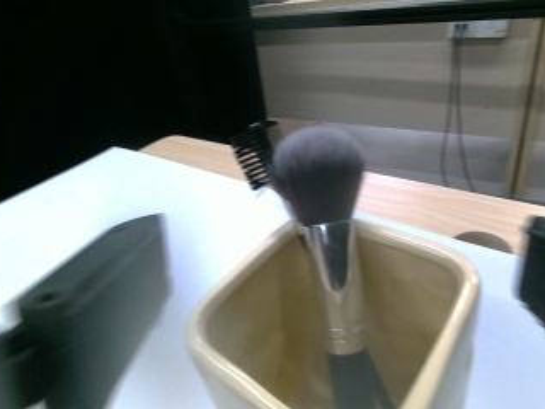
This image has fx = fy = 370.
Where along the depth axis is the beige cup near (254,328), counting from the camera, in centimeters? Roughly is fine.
15 centimeters.
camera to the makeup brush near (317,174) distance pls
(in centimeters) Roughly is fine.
13 centimeters.
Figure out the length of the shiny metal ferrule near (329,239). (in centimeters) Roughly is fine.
5 centimeters.
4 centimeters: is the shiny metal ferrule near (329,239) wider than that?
No.
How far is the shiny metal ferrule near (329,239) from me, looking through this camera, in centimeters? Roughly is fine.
14 centimeters.
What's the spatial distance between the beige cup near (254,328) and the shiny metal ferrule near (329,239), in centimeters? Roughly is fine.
5 centimeters.
